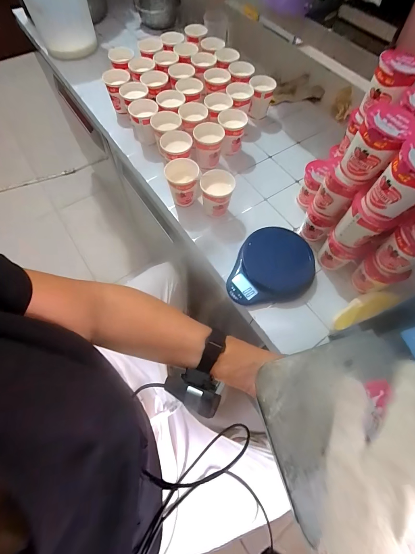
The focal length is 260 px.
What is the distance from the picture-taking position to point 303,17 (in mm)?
564

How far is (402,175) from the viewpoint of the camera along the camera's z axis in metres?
0.302

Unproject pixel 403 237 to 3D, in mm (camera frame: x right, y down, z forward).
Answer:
(274, -56, 366)

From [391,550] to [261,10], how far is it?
0.946 m

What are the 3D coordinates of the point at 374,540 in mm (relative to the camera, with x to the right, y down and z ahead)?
(118, 185, 198)

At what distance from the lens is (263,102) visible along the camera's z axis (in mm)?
665

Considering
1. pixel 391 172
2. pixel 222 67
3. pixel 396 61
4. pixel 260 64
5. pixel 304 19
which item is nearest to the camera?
pixel 391 172

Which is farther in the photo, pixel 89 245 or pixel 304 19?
pixel 89 245

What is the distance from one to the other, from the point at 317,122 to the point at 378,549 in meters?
0.820

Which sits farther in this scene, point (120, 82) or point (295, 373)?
point (120, 82)

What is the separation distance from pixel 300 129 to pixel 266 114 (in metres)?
0.103

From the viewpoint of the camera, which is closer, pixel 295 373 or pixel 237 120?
pixel 295 373

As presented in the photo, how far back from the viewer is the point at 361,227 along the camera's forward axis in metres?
0.392

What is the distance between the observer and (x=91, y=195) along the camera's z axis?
5.068 feet

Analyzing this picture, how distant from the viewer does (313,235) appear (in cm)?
52.4

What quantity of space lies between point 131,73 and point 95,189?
1.071 meters

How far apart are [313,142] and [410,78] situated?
32.6 cm

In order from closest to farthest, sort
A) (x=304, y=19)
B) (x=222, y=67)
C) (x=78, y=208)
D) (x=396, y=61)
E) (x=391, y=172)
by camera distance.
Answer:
(x=391, y=172)
(x=396, y=61)
(x=304, y=19)
(x=222, y=67)
(x=78, y=208)

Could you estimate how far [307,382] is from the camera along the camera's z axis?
12.75 inches

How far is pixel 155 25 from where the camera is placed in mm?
890

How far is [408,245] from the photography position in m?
0.365

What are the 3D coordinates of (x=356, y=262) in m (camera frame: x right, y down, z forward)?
(0.287, -0.029, 0.508)

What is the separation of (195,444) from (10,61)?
283.4 cm
